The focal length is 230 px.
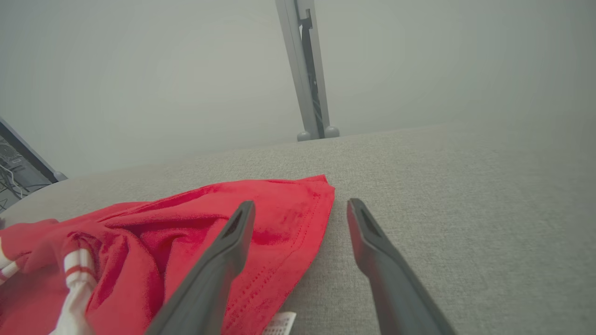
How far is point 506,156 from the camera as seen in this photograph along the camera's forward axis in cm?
21.2

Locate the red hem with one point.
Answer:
[298, 232]

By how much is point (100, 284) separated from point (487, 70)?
66.2 centimetres

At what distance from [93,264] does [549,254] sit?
0.921ft

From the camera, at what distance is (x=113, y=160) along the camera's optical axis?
724 millimetres

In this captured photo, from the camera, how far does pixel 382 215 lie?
0.185 m

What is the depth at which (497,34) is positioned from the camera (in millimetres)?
413

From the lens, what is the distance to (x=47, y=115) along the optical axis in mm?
643

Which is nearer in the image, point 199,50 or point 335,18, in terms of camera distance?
point 335,18

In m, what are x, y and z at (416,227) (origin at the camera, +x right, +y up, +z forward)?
(0.089, -0.032, 0.171)

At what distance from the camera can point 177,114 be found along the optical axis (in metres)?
0.599

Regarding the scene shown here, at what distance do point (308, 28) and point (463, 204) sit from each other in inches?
17.61

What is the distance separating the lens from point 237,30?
0.468 metres

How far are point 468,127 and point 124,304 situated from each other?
0.362 m

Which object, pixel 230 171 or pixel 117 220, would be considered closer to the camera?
pixel 117 220

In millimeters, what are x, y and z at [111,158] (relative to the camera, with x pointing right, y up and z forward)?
(-594, 83, 722)

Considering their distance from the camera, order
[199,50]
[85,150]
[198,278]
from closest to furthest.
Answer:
[198,278] → [199,50] → [85,150]

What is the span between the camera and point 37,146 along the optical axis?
28.56 inches
